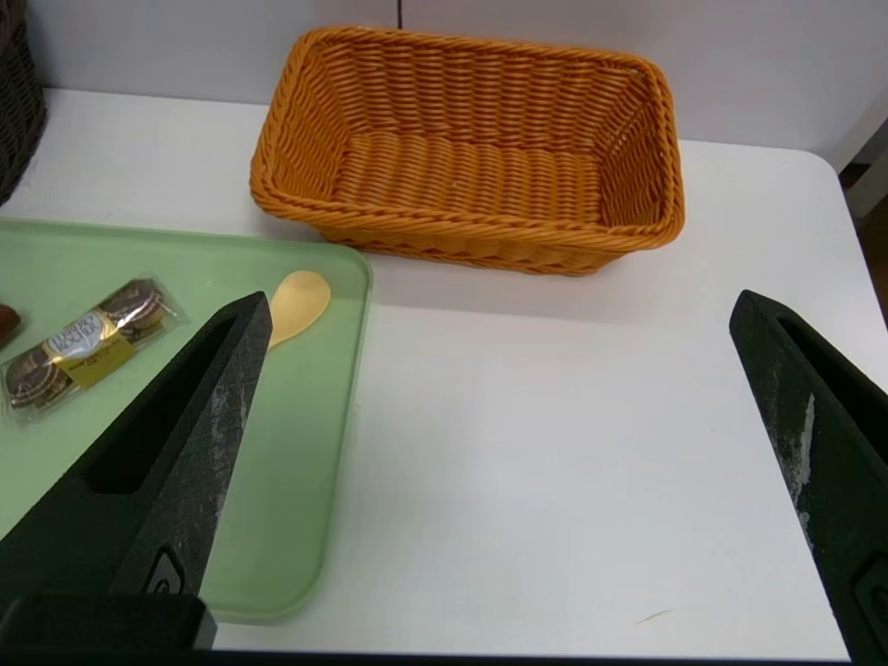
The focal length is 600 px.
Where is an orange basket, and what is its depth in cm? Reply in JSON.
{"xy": [468, 151], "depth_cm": 52.8}
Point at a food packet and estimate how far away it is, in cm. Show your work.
Location: (74, 359)
Edge pixels: (68, 324), (103, 377)
Size in the image = sqrt((103 - 68)**2 + (377 - 324)**2) = 64 px
Physical size ~ 4.1 cm
Distance from the camera = focal length * physical size / size in the image = 600 * 4.1 / 64 = 38.4 cm
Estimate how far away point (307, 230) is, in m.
0.490
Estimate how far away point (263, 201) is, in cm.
39.4
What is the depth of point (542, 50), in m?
0.474
